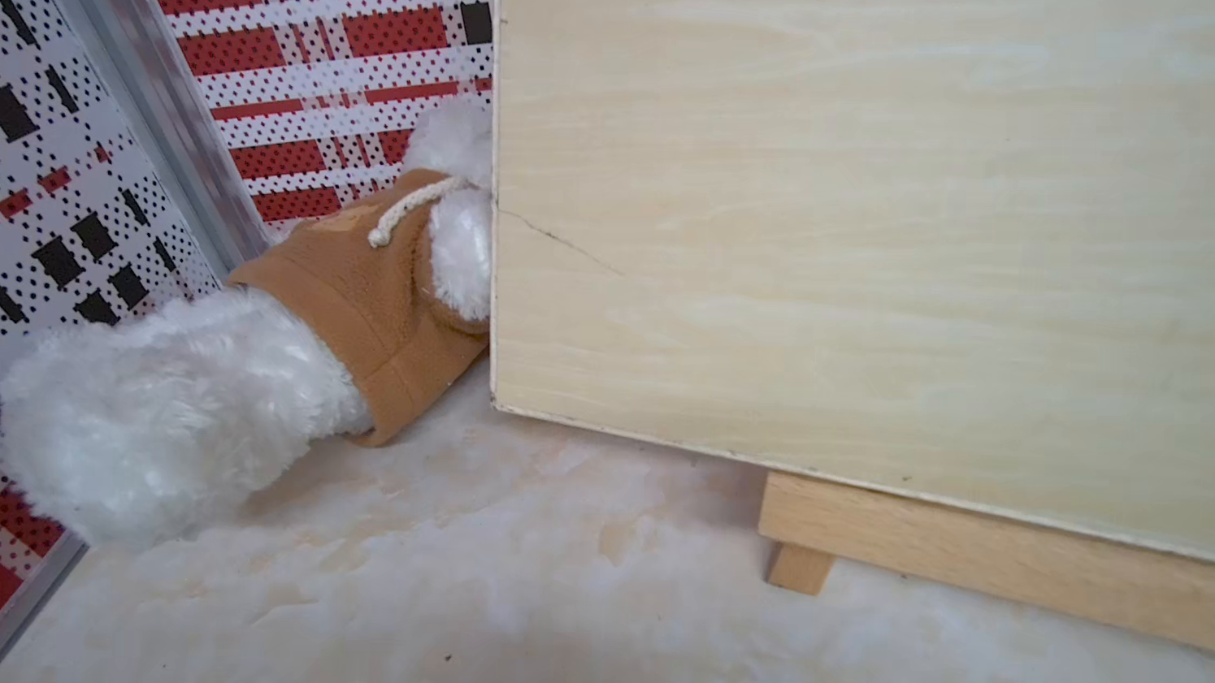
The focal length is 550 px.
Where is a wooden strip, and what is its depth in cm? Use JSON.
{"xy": [1153, 581], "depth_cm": 14.3}
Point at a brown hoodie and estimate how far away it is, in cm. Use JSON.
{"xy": [362, 293], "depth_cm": 23.0}
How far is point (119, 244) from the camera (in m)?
0.363
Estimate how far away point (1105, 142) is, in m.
0.134
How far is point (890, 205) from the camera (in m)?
0.153
